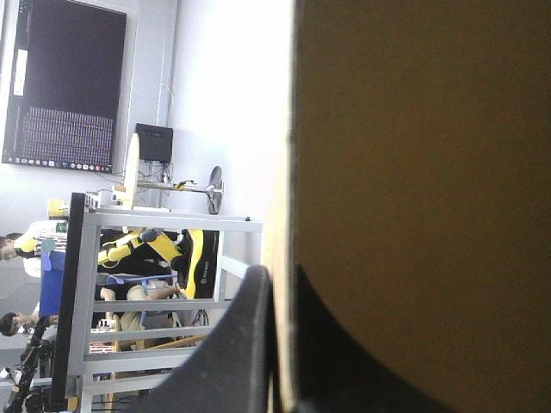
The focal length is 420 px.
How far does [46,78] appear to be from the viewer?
4.767 m

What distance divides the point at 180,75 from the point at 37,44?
1.553 meters

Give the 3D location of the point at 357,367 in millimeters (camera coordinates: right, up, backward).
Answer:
(14, -30, -70)

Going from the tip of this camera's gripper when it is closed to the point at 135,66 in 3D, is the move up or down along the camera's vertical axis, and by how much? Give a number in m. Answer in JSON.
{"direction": "up", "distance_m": 1.470}

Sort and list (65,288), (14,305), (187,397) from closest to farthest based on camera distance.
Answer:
(187,397), (65,288), (14,305)

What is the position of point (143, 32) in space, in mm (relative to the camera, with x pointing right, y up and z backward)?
(-1571, 1875, -5240)

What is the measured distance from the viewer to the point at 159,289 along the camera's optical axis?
166.97 inches

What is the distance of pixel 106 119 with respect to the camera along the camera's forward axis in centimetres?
499.4

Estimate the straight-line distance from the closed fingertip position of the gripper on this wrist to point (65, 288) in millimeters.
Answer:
1519

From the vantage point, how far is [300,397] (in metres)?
0.062

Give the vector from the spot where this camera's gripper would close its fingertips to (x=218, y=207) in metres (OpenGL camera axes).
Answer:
(-0.454, -0.158, -3.454)

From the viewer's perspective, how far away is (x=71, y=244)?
146.3 centimetres

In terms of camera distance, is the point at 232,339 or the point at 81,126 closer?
the point at 232,339

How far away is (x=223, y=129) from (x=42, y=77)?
8.145ft

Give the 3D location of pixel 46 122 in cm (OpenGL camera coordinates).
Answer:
(-248.6, 69.5, -475.0)

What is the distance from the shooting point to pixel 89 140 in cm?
490.9

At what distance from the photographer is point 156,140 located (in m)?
5.115

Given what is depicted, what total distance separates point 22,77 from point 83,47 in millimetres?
721

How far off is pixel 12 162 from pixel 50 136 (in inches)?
18.24

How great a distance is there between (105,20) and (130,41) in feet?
1.139

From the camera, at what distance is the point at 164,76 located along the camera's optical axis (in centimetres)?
530.5

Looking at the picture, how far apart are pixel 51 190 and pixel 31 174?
0.261m

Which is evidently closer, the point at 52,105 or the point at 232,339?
the point at 232,339

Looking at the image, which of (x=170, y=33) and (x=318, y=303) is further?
(x=170, y=33)

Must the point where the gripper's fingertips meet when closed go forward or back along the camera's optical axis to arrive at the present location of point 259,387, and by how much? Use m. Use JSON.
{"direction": "back", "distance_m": 0.055}

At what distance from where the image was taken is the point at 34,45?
473.5cm

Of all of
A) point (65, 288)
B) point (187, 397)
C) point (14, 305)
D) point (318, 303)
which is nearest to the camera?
point (187, 397)
